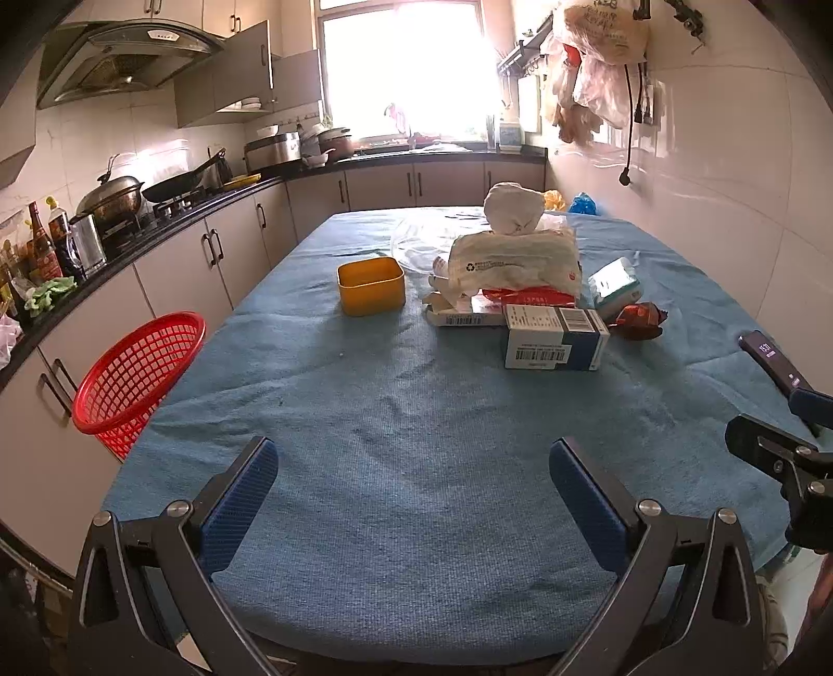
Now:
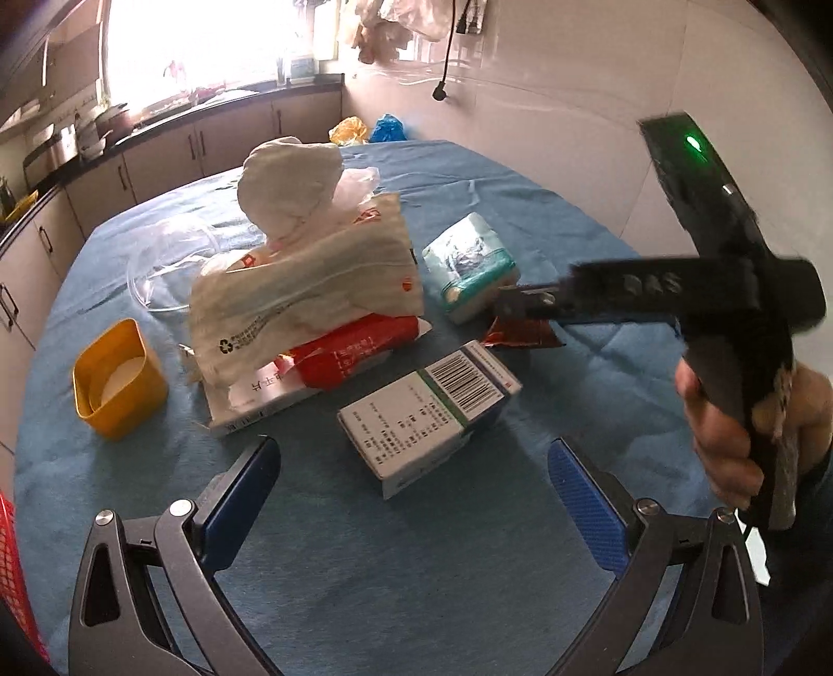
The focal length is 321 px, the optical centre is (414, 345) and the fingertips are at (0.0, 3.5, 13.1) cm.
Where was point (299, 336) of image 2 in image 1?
[507, 284]
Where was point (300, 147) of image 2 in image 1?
[524, 189]
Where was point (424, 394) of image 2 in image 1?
[552, 314]
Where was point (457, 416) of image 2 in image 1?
[563, 327]
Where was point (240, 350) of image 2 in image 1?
[477, 272]
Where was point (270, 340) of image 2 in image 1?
[492, 277]
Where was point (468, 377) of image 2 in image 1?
[580, 318]
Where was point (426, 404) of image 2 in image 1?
[550, 317]
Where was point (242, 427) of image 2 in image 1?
[455, 325]
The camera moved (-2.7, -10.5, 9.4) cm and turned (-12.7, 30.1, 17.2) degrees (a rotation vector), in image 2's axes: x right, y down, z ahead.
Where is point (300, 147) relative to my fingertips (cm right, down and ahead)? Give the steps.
Match in image 1: (524, 189)
Lens distortion: too large to triangulate
Depth ≈ 13.7 cm
Right of the camera ≈ -6.0 cm
Down from the camera ≈ -10.4 cm
Offset = (right, down, depth) - fingertips = (-6.0, -10.4, 13.7) - (0.0, 3.5, 13.1) = (-6.0, -13.9, 0.6) cm
Between the fingers? no
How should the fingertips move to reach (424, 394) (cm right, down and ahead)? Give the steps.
Match in image 1: (552, 314)
Lens distortion: small
With the camera's turn undone = (552, 314) rotated by (12.7, -30.1, -17.2) degrees = (354, 229)
Disparity in y = 229 - 394 = -165 px
Pixels from centre = 229 - 345 = -116 px
Depth = (focal length * move down - pixels from centre * move ahead) / disparity = (321 * (-10.5) - (-116) * 9.4) / (-165) = (-3370.5 - (-1090.4)) / (-165) = -2280.1 / (-165) = 13.8 cm
Right of the camera = (x - centre x) * depth / focal length = (424 - 414) * 13.8 / 321 = 0.4 cm
Down from the camera = (y - centre y) * depth / focal length = (394 - 345) * 13.8 / 321 = 2.1 cm
Offset = (right, down, depth) - fingertips = (0.4, 2.1, 13.8) - (0.0, 3.5, 13.1) = (0.4, -1.4, 0.7) cm
Between the fingers? maybe
